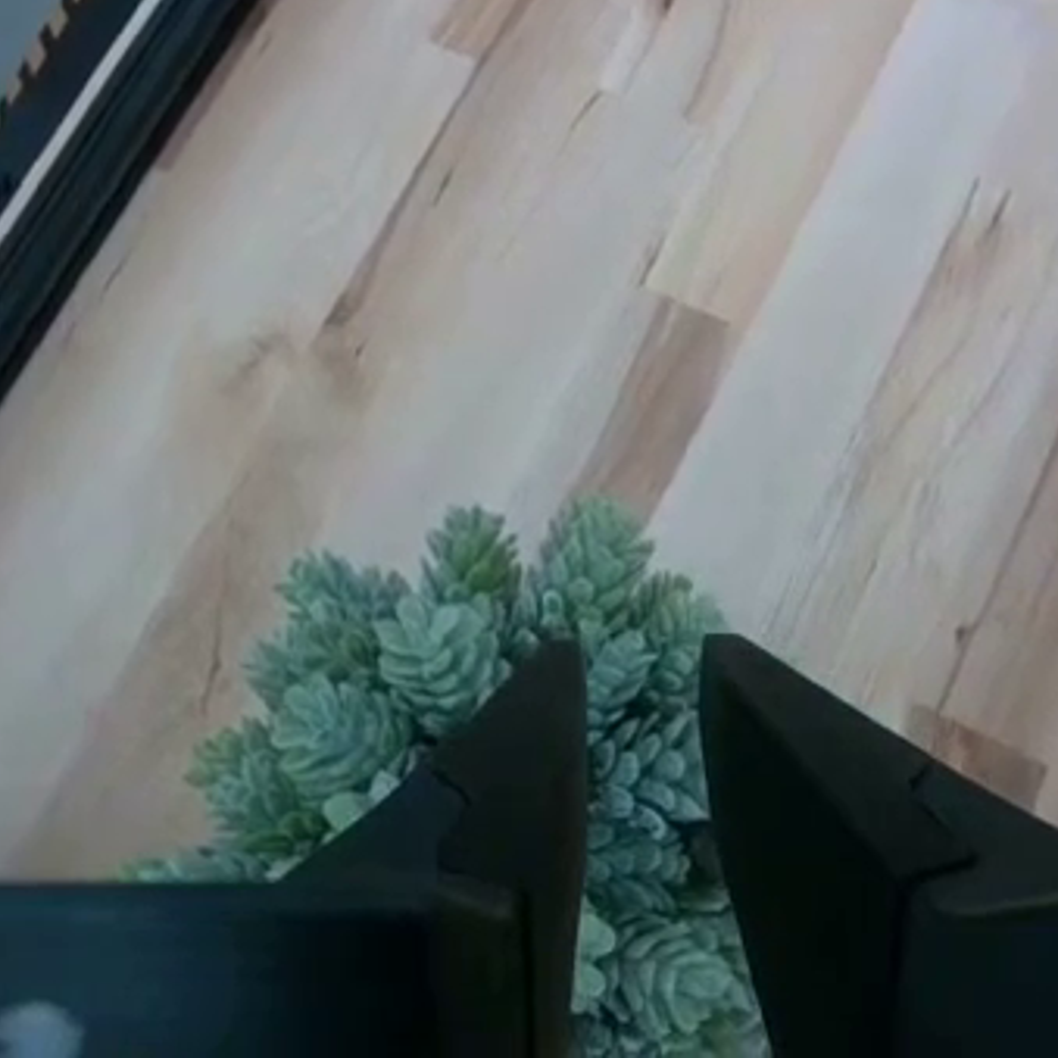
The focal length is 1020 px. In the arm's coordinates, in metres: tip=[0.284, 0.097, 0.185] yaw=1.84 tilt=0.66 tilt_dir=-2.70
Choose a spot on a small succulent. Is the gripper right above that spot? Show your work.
Small succulent: at (472, 669)
Where the gripper would land: (660, 739)
Offset right in the image ≈ -0.032 m
Offset up in the image ≈ 0.011 m
Image right, in the arm's axes = (cos(yaw), sin(yaw)) = (cos(1.84), sin(1.84)) = (-0.266, 0.964)
Image up, in the arm's axes = (-sin(yaw), cos(yaw)) = (-0.964, -0.266)
Move = offset right × image right + offset up × image up = -0.032 × (-0.266, 0.964) + 0.011 × (-0.964, -0.266) = (-0.002, -0.034) m
New position = tip + move = (0.284, 0.097) + (-0.002, -0.034) = (0.282, 0.063) m
Distance to move = √((-0.002)² + (-0.034)²) = 0.034 m
Lined up (within 0.02 m)? 0.034 ≥ 0.02, so no
